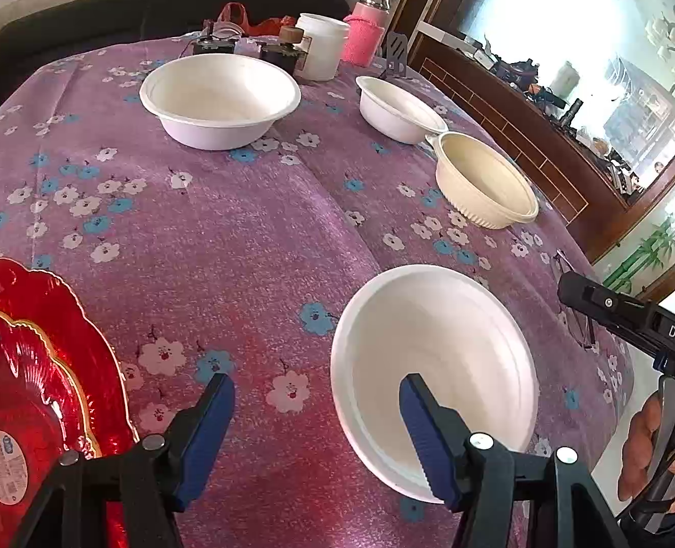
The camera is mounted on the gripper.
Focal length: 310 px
Prompt: Let me know the depth of the spot @ column 242, row 238.
Response: 213 mm

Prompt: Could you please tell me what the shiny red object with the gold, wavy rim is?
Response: It appears to be a decorative plate or tray.

Prompt: Kindly provide the distance between the spot @ column 242, row 238 and the point at column 472, row 353.
Response: 175 mm

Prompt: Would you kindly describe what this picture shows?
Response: A gripper's two dark jaws reach over a table with a purple floral tablecloth, where there are several pale bowls, shiny red dishes and assorted items at the back, while a hand holding another dark device is visible at the right.

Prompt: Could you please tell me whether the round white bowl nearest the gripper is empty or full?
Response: The bowl is empty.

